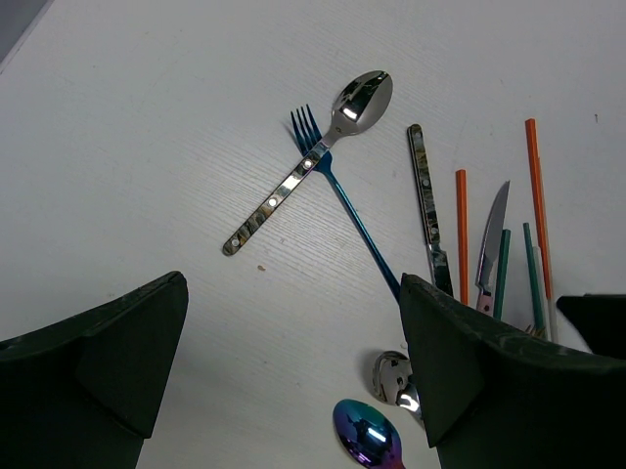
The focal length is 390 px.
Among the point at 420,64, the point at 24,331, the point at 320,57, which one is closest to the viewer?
the point at 24,331

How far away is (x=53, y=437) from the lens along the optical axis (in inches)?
2.92

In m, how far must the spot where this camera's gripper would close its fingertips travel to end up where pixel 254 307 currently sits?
0.187

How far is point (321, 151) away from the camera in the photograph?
0.341 meters

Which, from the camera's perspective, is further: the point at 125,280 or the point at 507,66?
the point at 507,66

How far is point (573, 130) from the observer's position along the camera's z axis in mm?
416

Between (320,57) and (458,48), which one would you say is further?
(458,48)

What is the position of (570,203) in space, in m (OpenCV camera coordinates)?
(0.285, -0.037, 0.408)

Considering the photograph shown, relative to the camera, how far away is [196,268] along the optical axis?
319 mm

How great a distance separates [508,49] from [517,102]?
58mm

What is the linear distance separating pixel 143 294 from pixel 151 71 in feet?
0.892

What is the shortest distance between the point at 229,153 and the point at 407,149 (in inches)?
6.65

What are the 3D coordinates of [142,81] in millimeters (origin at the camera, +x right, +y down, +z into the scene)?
(-137, -132, 320)

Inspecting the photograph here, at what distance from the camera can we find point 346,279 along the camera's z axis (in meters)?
0.347

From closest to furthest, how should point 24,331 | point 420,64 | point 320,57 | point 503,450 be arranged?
1. point 503,450
2. point 24,331
3. point 320,57
4. point 420,64

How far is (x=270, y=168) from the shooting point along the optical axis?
1.111 feet

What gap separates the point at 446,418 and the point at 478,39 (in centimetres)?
41.8

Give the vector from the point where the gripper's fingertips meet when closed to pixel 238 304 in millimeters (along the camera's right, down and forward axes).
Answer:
(-52, 39, 175)

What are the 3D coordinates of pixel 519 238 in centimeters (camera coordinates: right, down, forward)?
(22.0, 0.1, 39.1)

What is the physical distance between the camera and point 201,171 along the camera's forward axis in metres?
0.325

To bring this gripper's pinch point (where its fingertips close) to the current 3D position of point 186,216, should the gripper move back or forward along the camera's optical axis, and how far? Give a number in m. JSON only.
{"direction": "forward", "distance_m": 0.171}

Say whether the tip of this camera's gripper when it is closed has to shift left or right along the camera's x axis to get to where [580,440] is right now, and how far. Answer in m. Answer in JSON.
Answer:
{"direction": "right", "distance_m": 0.045}

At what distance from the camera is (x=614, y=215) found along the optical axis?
421 millimetres

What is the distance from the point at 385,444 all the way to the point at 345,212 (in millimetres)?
204

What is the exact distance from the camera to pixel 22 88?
0.984 feet

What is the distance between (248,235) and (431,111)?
21.9cm

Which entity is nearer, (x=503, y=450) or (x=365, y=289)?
(x=503, y=450)
